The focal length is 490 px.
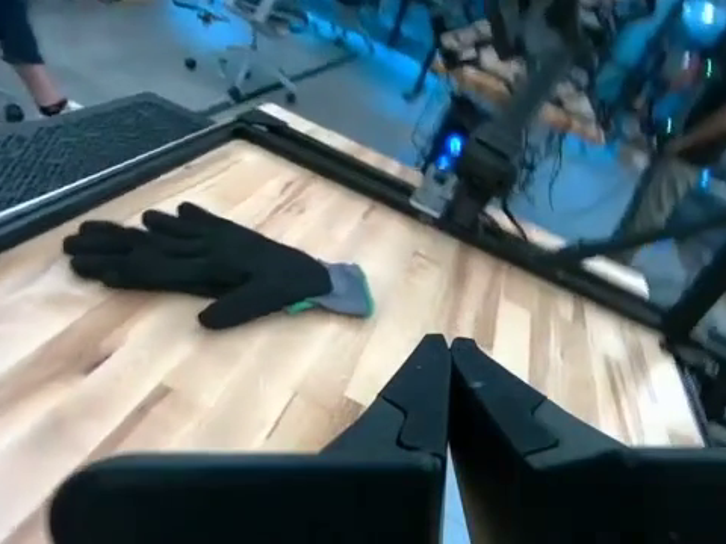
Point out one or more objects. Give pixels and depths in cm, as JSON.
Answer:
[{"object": "glove", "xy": [206, 263], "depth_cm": 49.0}]

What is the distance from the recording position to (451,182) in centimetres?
77.3

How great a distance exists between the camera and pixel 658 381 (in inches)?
24.00

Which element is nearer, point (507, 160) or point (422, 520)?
point (422, 520)

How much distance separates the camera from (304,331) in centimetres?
49.2

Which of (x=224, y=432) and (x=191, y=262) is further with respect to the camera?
(x=191, y=262)

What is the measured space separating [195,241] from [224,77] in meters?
3.304

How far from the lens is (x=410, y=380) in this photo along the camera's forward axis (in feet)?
0.260

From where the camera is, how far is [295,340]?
1.571 ft

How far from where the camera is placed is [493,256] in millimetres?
748

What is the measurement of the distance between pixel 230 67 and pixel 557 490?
3.945 metres

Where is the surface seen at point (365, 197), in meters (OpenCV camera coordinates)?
(0.005, -0.118, 0.774)

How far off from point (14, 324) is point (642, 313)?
76.0cm

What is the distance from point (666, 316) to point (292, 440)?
0.613 meters

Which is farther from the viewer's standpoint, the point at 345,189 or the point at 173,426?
the point at 345,189

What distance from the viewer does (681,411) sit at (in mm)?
571

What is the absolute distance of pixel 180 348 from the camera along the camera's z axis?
1.402 ft

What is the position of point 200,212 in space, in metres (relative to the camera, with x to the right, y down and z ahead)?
(-0.172, -0.064, 0.539)
